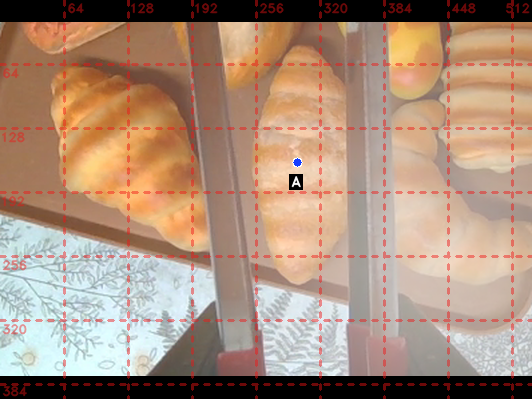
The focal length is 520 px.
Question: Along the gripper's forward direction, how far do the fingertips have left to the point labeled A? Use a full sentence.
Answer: The approach-axis offset between the TCP and the point labeled A is 0.180m.

